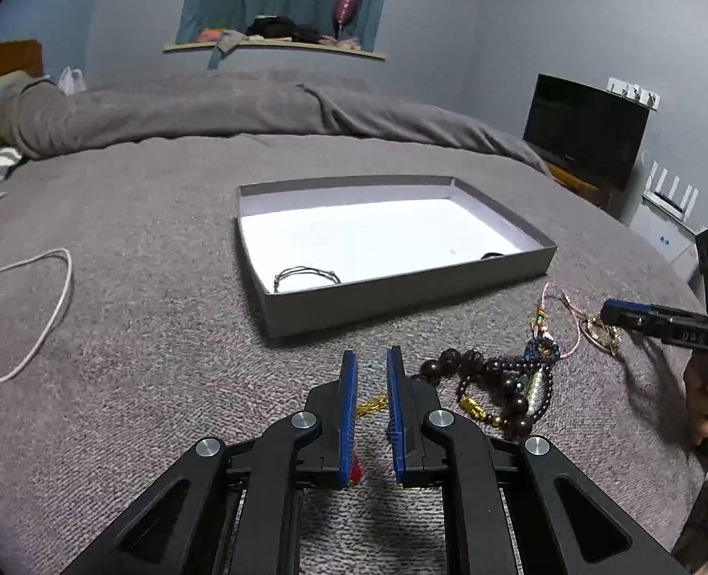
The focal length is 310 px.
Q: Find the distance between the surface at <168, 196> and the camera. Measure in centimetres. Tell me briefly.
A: 34.4 cm or so.
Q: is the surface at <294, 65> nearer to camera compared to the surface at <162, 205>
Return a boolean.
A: false
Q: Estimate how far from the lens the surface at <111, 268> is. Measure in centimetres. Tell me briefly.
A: 22.1 cm, roughly.
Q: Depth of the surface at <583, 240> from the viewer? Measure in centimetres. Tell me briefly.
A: I'd estimate 39.5 cm.
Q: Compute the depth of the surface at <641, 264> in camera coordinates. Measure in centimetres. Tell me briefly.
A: 36.7 cm from the camera.
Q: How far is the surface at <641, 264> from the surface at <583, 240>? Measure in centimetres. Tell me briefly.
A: I'd say 13.6 cm.
